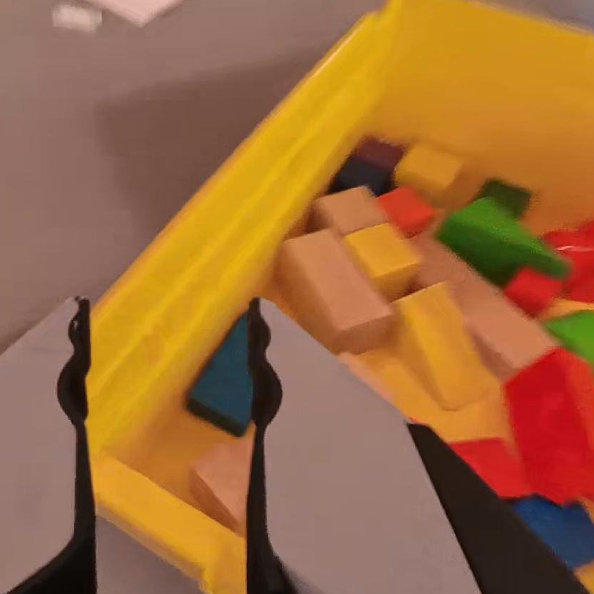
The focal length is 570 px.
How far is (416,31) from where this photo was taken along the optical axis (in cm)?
34.7

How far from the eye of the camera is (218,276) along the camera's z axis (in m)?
0.25

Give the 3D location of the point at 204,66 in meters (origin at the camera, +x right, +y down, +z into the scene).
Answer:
(-0.078, -0.173, 0.450)

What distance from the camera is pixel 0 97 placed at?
1.283 ft

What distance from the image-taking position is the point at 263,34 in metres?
0.49

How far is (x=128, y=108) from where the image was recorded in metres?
0.41

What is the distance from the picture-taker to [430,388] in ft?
0.93

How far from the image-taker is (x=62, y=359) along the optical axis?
0.10 meters

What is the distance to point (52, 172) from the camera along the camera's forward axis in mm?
352

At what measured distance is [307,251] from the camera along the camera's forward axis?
0.953ft
